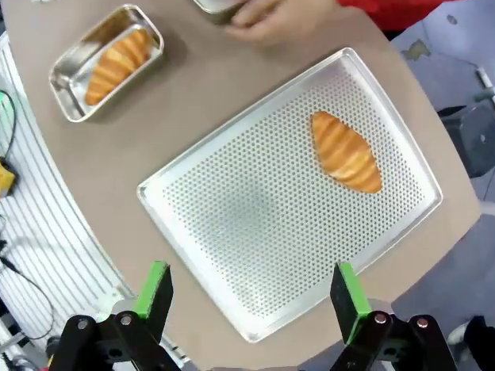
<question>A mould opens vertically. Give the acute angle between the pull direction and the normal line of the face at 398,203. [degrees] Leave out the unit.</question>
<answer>1</answer>
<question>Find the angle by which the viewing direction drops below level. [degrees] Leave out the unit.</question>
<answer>88</answer>
